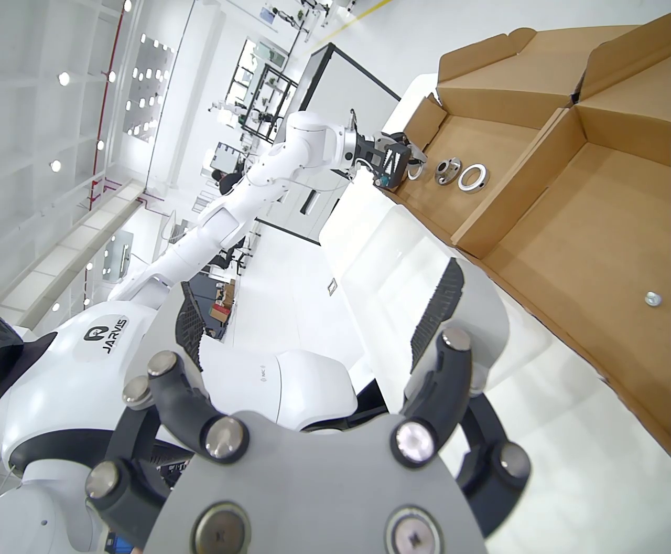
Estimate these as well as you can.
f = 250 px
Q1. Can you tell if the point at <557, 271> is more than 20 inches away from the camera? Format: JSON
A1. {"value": false}

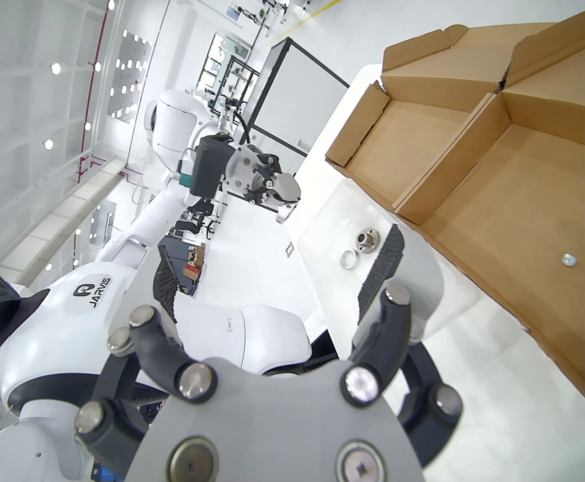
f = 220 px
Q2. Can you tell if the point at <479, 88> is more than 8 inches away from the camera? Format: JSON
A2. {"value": true}

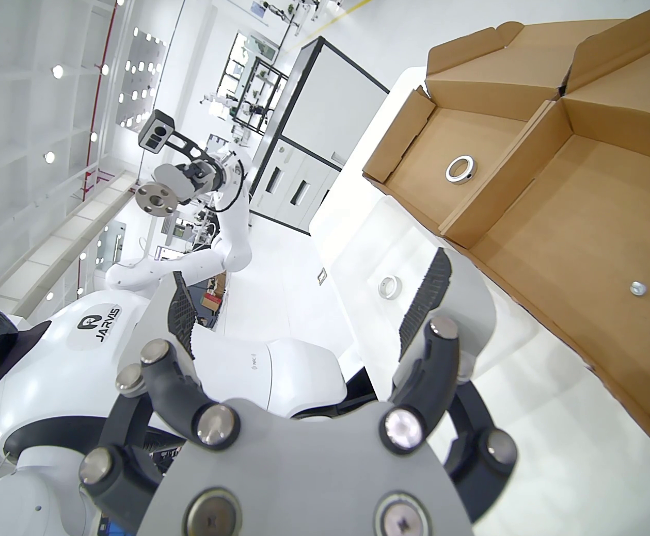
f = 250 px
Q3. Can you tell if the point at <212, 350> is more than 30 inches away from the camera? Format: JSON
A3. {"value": false}

